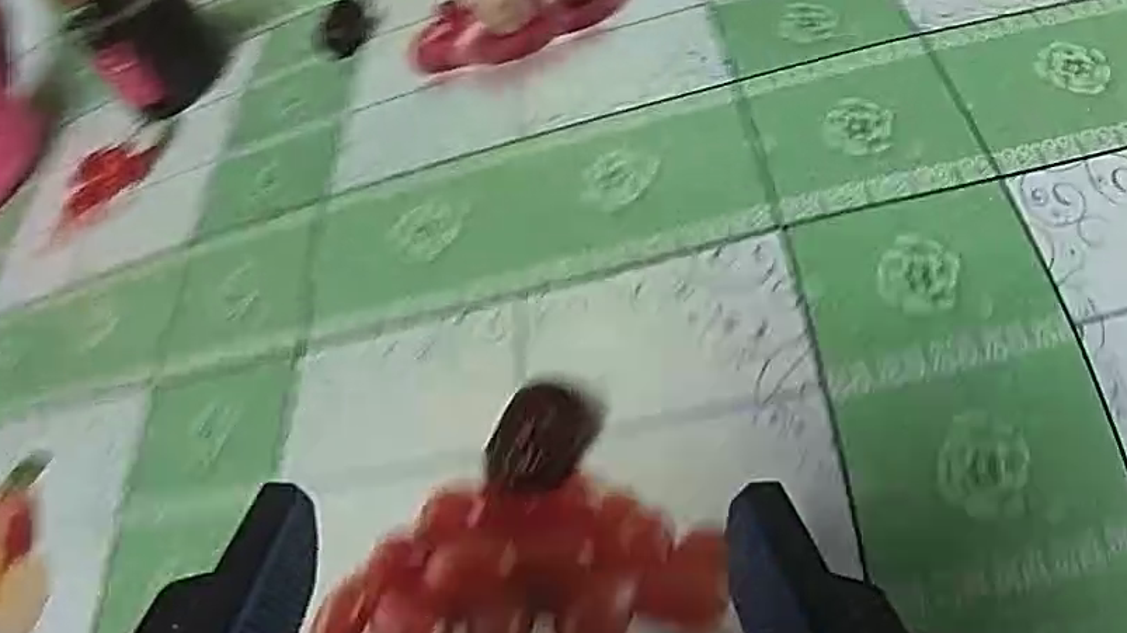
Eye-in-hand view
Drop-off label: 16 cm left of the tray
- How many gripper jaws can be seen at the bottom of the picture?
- Two
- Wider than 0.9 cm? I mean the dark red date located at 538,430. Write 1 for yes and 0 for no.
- 1
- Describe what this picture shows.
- A gripper reaches over a green and white patterned tablecloth with red fruit-like prints, with a small dark oval item in front of it and a dark object with a pink patch farther back.
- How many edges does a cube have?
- Twelve edges
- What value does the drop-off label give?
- 16 cm
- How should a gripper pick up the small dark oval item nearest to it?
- Close slowly on its sides with a light grip so it isn't squashed.
